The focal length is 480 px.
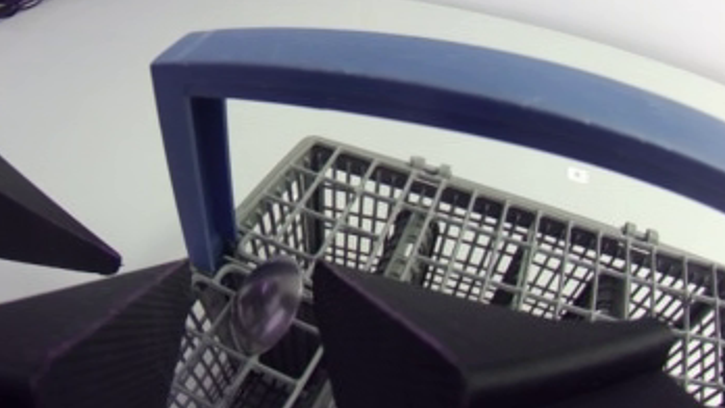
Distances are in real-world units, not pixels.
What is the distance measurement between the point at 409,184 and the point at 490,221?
0.038 m

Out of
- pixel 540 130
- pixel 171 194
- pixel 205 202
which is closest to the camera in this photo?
pixel 540 130

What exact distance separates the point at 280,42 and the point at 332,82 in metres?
0.018

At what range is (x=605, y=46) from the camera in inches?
20.54

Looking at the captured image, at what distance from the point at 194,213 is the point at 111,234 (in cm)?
21.6

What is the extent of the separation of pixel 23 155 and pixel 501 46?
517 millimetres

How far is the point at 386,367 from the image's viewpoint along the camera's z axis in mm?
68

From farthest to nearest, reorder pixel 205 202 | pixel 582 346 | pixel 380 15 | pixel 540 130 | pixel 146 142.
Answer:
pixel 380 15 > pixel 146 142 > pixel 205 202 > pixel 540 130 > pixel 582 346

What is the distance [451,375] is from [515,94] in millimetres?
46

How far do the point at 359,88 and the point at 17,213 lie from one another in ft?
0.456

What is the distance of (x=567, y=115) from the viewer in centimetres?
7.1

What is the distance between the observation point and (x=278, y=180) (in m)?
0.191

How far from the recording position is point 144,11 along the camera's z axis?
0.559 meters

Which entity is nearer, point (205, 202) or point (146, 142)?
point (205, 202)

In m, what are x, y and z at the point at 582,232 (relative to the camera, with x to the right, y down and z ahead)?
(0.090, 0.013, 0.179)

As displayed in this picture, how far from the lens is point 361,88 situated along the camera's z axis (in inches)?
3.28

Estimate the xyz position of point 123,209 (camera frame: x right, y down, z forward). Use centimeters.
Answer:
(-18.0, 0.7, 32.8)

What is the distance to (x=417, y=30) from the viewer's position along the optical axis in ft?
1.710

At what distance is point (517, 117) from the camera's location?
7.4cm

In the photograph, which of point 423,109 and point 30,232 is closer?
point 423,109

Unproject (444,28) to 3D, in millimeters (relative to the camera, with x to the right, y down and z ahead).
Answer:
(103, -202, 526)

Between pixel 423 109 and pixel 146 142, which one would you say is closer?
pixel 423 109

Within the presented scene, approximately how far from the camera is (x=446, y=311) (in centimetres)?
6.8
